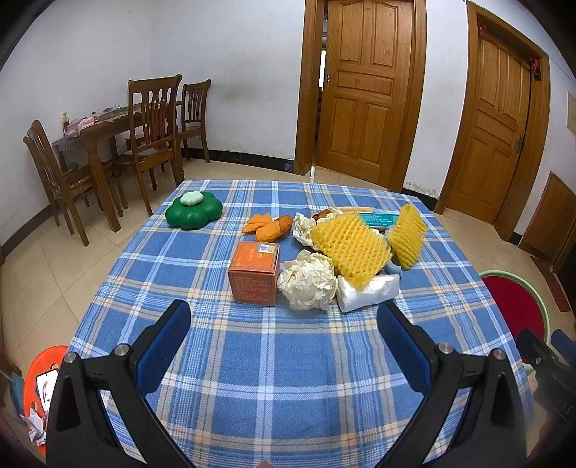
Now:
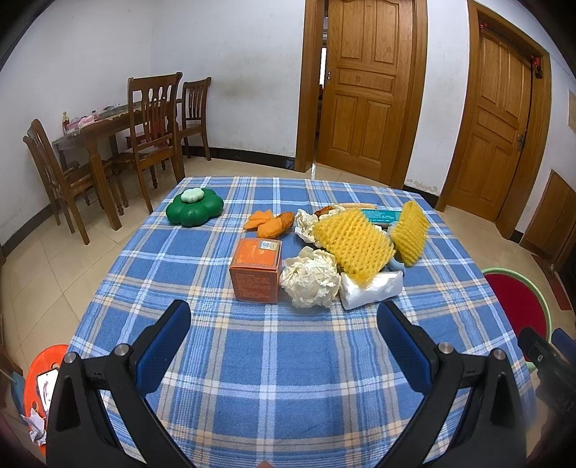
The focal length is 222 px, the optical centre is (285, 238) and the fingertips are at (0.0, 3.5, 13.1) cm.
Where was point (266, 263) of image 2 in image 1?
[264, 266]
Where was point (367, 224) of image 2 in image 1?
[364, 227]
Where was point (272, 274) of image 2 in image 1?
[270, 277]
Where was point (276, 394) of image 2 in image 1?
[274, 394]
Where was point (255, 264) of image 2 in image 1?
[253, 267]
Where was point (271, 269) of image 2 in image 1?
[269, 272]
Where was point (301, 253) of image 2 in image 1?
[299, 256]
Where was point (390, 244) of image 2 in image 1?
[386, 248]
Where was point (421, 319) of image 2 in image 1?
[418, 322]
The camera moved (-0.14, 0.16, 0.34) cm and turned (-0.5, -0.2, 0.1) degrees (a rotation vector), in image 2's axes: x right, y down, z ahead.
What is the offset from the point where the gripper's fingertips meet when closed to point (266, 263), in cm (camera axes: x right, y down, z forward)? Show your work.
In image 1: (264, 266)
Lens distortion: small
With the camera's turn undone = (264, 266) rotated by (0.5, 0.2, -0.1) degrees = (265, 264)
Shift in x = 265 − 266 = -1 px, too small to triangulate
Estimated depth ≈ 19.6 cm
Right of the camera = (x − centre x) × depth / focal length = (266 − 285) × 19.6 / 222 = -1.7 cm
Down from the camera = (y − centre y) × depth / focal length = (263 − 238) × 19.6 / 222 = 2.2 cm
From the fingertips = (right, down, depth) − fingertips = (-1.7, 2.2, 19.6) − (0.0, 3.5, 13.1) = (-1.7, -1.3, 6.5) cm
Between the fingers? no
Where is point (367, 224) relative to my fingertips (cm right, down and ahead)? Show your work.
In image 1: (364, 227)
Lens distortion: small
With the camera's turn undone = (364, 227) rotated by (0.5, 0.2, -0.1) degrees = (365, 225)
Shift in x = 365 − 367 = -2 px, too small to triangulate
Estimated depth ≈ 25.4 cm
Right of the camera ≈ 9.8 cm
Down from the camera ≈ -1.7 cm
From the fingertips = (right, down, depth) − fingertips = (9.8, -1.7, 25.4) − (0.0, 3.5, 13.1) = (9.8, -5.2, 12.3) cm
Between the fingers? no
